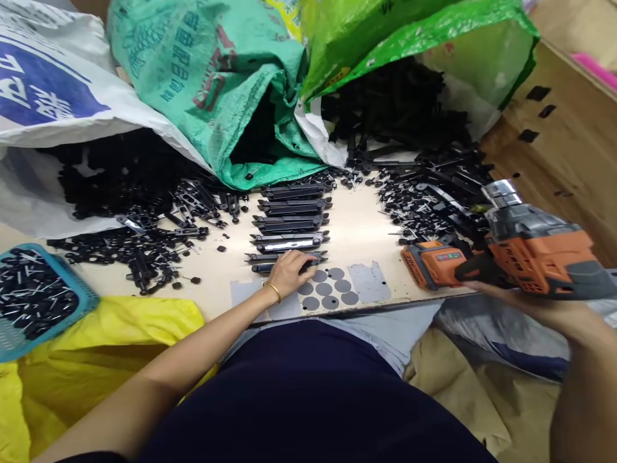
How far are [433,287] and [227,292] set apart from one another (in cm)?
39.4

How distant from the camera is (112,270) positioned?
0.412 metres

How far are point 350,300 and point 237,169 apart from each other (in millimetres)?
471

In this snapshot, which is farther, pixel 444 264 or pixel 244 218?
pixel 244 218

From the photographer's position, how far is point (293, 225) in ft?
1.445

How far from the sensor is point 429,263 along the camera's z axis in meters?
0.369

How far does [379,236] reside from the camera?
46.1 cm

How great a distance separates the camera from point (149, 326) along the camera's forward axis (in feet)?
1.119

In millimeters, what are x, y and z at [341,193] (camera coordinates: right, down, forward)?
(76, -118, 490)

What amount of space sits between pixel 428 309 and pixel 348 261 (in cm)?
22.1

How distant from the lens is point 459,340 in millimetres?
887

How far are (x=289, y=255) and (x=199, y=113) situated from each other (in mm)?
466

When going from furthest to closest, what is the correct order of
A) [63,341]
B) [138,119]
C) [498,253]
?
1. [63,341]
2. [138,119]
3. [498,253]

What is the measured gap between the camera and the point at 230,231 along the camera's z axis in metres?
0.452

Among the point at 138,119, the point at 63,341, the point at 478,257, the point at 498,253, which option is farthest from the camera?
the point at 63,341

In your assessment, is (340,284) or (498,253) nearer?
(498,253)

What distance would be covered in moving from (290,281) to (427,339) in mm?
822

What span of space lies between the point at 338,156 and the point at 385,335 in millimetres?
529

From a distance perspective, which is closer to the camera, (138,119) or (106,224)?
(138,119)

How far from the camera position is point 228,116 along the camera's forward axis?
1.169ft

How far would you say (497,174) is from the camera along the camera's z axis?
480mm

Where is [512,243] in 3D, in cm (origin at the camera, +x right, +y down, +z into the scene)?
(21.2, 1.7, 22.8)

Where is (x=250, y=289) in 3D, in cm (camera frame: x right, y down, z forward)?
(-12.2, 15.9, 40.7)
